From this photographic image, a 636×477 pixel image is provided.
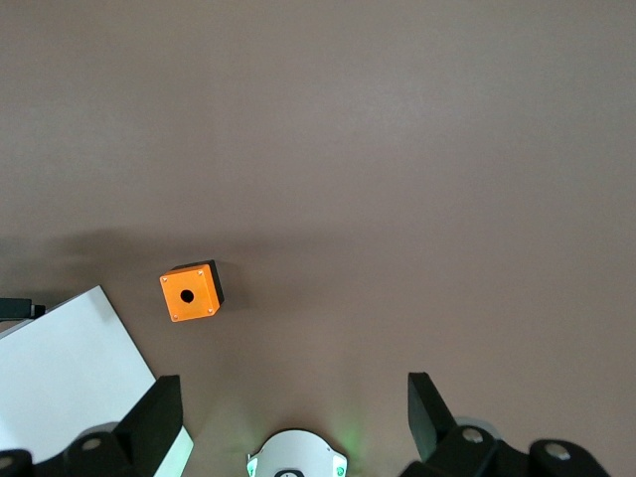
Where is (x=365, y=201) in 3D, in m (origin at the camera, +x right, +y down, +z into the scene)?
(0.073, -0.063, 0.627)

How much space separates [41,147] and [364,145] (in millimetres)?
529

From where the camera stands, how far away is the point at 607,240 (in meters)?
0.627

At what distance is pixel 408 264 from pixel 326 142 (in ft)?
0.798

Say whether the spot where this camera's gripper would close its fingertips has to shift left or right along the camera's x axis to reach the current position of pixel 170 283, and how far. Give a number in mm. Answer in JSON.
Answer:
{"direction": "left", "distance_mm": 224}

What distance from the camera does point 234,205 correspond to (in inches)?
25.03

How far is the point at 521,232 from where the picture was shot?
62.9 cm

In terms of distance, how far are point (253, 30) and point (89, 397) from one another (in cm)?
58.8

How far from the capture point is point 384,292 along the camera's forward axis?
0.658 m

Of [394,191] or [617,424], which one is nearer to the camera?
[394,191]

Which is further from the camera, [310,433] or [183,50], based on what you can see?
[310,433]

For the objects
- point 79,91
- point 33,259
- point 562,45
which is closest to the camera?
point 562,45

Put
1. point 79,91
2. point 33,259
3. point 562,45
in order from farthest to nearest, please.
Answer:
1. point 33,259
2. point 79,91
3. point 562,45

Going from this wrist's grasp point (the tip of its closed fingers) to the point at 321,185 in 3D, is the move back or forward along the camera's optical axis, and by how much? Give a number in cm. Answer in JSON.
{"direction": "forward", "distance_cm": 46.1}

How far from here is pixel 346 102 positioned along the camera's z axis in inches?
23.51

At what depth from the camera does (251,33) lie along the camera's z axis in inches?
22.85

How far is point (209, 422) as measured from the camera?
0.723 m

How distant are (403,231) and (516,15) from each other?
35.9 cm

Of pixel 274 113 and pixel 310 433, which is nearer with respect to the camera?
pixel 274 113

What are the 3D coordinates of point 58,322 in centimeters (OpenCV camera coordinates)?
(-37.3, 11.7, 54.2)

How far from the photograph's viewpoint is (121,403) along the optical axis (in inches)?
23.46

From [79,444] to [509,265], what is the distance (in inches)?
26.02

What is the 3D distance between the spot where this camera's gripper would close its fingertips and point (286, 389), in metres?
0.581

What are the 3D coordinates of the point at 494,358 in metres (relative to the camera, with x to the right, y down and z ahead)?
(0.308, 0.209, 0.677)

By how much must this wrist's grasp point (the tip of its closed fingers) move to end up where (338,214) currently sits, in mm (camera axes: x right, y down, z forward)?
(40, -102, 469)

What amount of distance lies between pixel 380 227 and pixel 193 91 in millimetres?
367

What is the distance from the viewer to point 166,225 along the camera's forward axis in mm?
646
